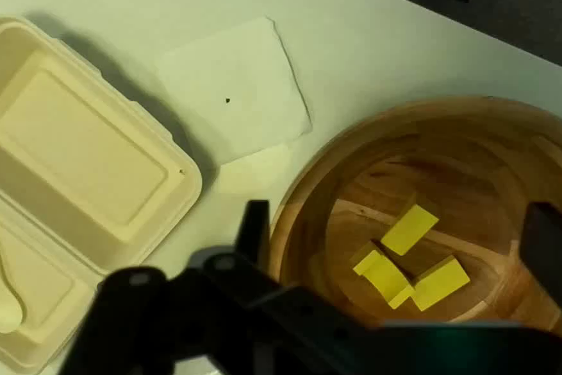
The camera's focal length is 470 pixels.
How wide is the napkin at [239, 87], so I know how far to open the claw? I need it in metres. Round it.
0.11 metres.
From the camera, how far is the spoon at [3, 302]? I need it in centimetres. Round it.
51 centimetres.
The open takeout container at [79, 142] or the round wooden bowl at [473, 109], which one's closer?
The round wooden bowl.
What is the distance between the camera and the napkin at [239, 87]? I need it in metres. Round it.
0.47 metres.
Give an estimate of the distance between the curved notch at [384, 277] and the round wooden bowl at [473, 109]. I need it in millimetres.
196 millimetres.
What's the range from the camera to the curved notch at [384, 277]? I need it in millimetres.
470 millimetres.
